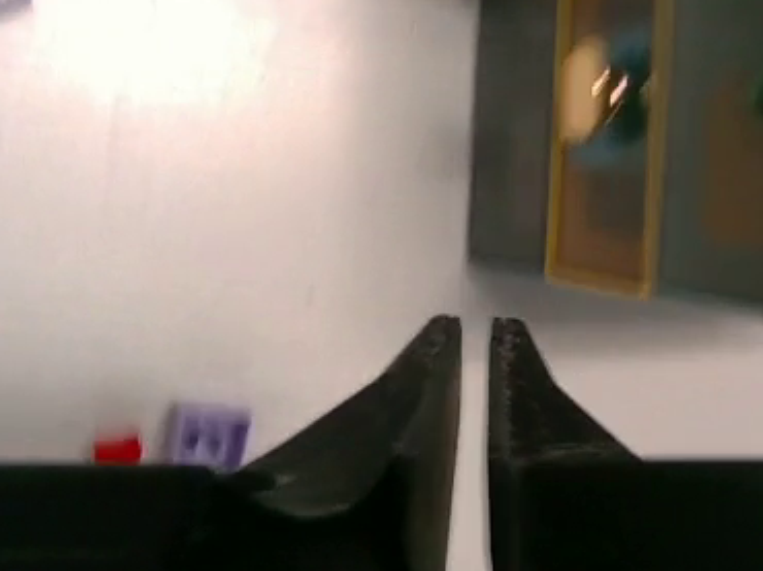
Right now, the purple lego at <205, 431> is 26.5 centimetres from the gripper tips.
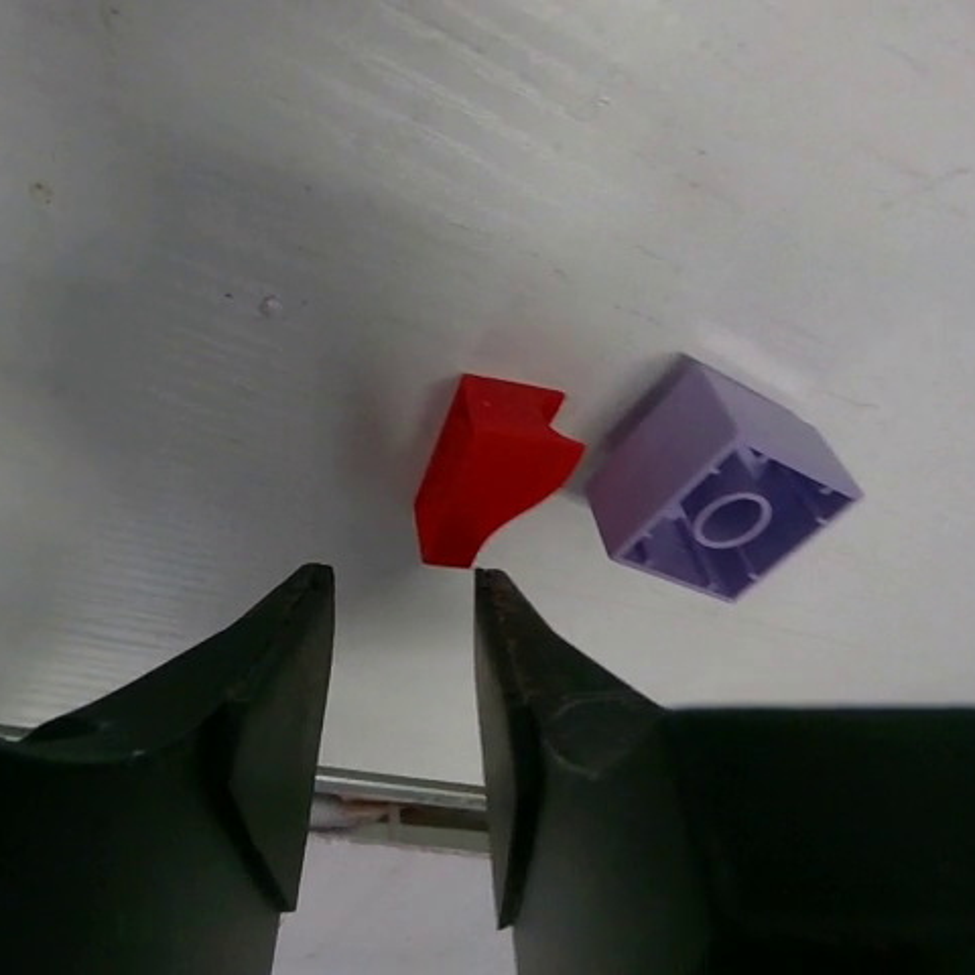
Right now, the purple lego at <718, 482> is 5.9 centimetres from the gripper tips.
